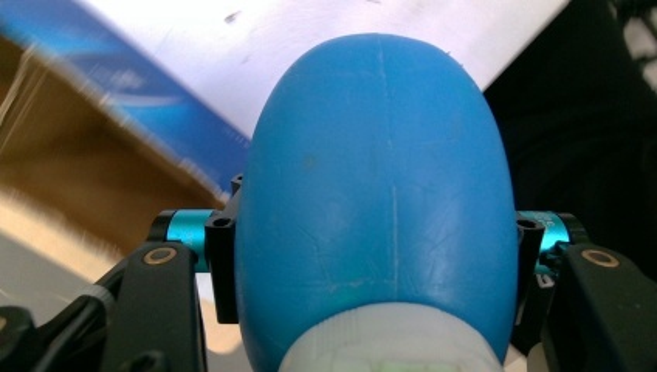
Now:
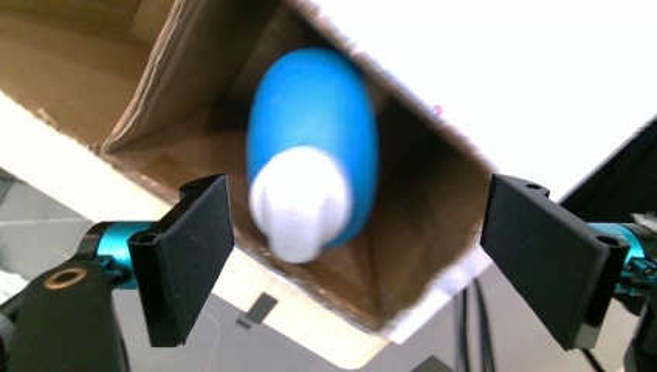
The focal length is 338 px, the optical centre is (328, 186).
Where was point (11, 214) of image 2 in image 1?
out of view
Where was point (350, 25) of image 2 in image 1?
[202, 77]
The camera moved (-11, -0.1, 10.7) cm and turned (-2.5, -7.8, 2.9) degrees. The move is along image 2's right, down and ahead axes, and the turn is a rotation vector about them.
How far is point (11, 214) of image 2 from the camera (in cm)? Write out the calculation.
Match in image 1: out of view, so can't triangulate
Depth by eye ≈ 42.4 cm
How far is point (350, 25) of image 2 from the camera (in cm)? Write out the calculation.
Match in image 1: (202, 77)
Lens distortion: small
Without the rotation = (202, 77) rotated by (2.5, 7.8, -2.9) degrees = (245, 71)
Disparity in x = 245 - 350 = -105 px
Pixels from centre = 245 - 328 = -83 px
Depth = (focal length · move right - pixels from centre · move ahead) / disparity = (338 · (-11) - (-83) · 10.7) / (-105) = (-3718 - (-888.1)) / (-105) = -2829.9 / (-105) = 27.0 cm
